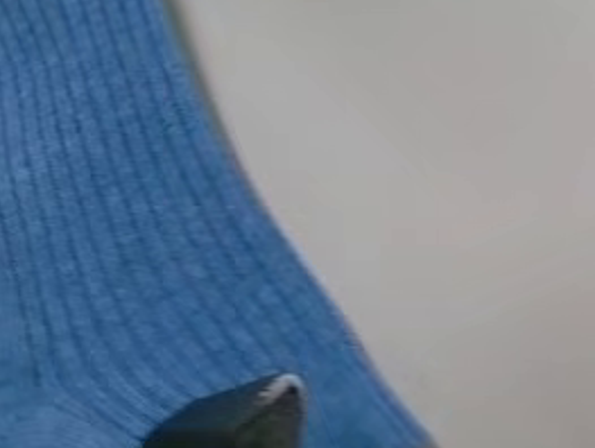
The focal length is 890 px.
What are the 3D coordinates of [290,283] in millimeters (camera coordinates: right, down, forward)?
(-1, 10, 143)

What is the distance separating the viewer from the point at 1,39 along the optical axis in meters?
0.171

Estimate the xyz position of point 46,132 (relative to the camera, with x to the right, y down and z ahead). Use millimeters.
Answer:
(-41, -15, 161)

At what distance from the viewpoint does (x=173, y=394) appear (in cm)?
13.7

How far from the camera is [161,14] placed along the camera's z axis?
6.62 inches

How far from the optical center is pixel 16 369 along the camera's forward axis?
0.142 m

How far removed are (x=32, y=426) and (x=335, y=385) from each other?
0.045m

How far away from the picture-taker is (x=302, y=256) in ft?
0.489

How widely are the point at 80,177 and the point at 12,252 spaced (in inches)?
0.65

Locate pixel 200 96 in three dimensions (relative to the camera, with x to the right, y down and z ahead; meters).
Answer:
(-0.017, -0.023, 0.170)

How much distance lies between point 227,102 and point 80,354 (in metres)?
0.054

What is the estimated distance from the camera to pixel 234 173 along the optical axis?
15.3 cm

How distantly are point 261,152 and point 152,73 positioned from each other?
0.075 feet

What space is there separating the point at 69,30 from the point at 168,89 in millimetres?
23

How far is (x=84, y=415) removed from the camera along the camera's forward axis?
0.453 ft

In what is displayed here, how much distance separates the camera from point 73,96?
0.164m

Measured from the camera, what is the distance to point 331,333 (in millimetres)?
139
